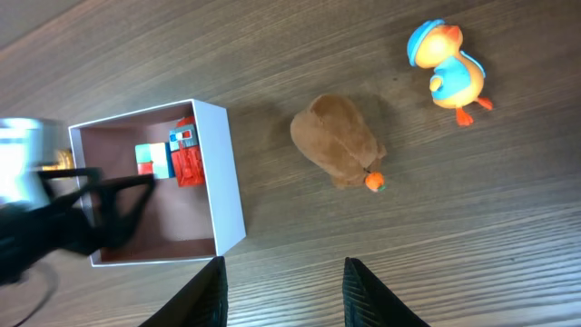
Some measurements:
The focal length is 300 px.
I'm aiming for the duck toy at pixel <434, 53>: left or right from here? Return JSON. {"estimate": "right"}
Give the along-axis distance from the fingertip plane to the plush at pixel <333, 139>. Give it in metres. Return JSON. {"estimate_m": 0.223}
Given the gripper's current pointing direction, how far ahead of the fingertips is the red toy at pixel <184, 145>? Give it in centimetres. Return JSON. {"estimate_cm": 27.6}
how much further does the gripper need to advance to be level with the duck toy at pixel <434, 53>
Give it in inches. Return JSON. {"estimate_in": 10.8}
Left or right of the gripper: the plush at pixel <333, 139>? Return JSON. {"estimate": "right"}
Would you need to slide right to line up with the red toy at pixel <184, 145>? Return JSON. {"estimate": false}
